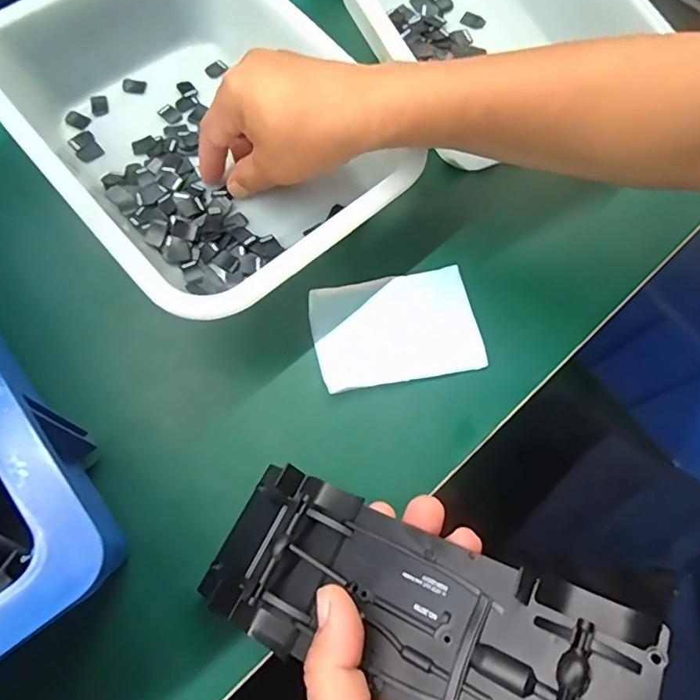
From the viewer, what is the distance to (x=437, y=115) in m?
0.263

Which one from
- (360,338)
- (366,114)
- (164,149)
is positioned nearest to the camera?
(366,114)

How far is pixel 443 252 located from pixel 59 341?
0.248 m

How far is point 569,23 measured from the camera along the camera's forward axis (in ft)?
1.313

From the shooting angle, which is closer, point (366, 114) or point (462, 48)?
point (366, 114)

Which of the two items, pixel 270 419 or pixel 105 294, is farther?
pixel 105 294

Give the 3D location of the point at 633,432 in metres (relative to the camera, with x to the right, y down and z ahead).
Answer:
(0.578, 0.168, 1.091)

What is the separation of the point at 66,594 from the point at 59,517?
0.99 inches

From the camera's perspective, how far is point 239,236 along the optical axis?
0.345 meters

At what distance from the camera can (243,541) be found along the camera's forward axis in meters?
0.280

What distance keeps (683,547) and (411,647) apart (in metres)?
0.242

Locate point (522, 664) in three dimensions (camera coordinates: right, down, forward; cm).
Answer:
(6.1, 11.1, 19.2)

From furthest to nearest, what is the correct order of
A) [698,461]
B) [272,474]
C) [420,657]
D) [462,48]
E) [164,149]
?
1. [698,461]
2. [462,48]
3. [164,149]
4. [272,474]
5. [420,657]

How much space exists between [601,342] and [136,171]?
90.6 cm

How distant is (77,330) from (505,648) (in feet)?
0.948

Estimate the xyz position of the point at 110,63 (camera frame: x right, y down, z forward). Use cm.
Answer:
(-17.2, -20.6, 38.5)

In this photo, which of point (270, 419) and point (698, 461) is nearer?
point (270, 419)

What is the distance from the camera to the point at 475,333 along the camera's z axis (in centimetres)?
33.8

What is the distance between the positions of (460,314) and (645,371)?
0.788m

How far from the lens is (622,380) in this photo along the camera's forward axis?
1033mm

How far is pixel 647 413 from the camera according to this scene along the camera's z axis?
1.039m

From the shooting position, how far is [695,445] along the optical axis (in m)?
0.982

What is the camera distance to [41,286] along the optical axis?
1.130 feet
